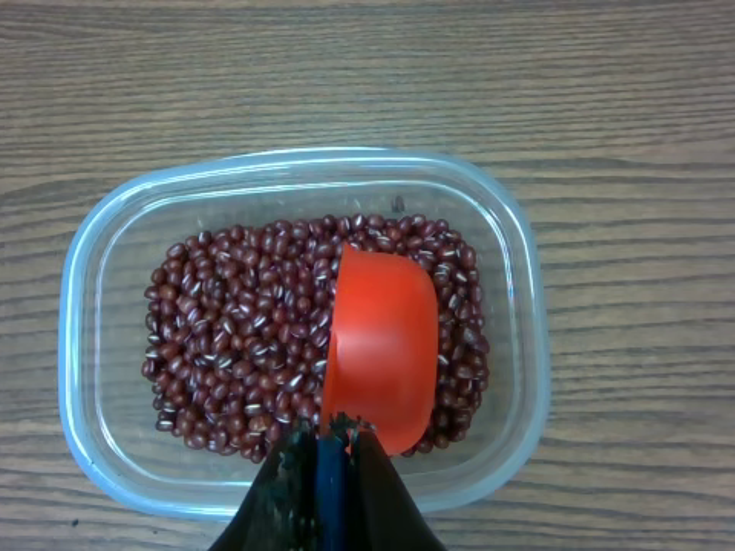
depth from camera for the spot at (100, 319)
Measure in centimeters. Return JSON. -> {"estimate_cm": 17.0}
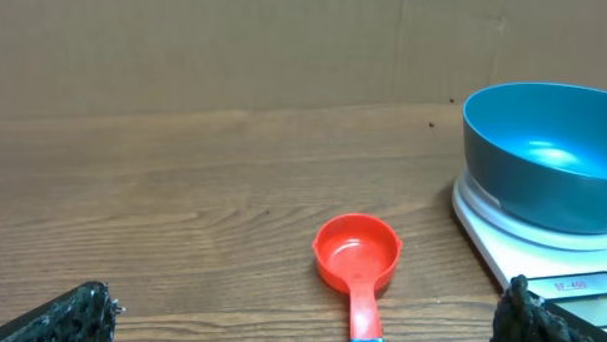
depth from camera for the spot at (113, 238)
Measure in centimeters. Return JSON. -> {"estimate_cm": 37.0}
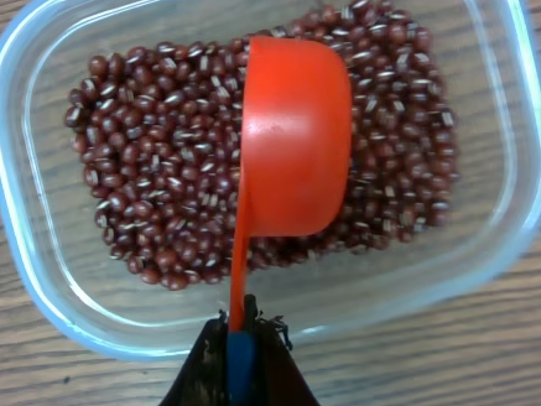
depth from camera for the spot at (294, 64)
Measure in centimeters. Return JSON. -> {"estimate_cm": 10.3}
